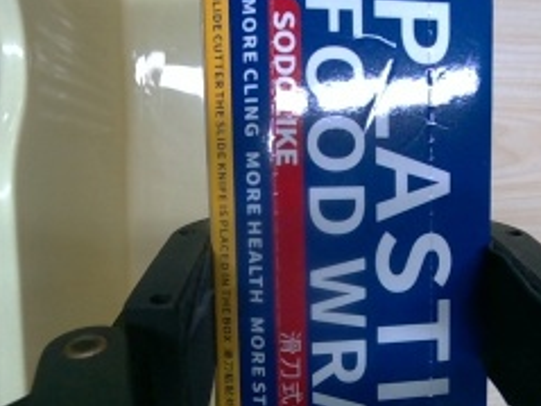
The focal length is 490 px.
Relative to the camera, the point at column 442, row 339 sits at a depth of 8.8 cm.
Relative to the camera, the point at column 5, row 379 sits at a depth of 17.0 cm.
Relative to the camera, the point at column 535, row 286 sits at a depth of 7.6 cm.
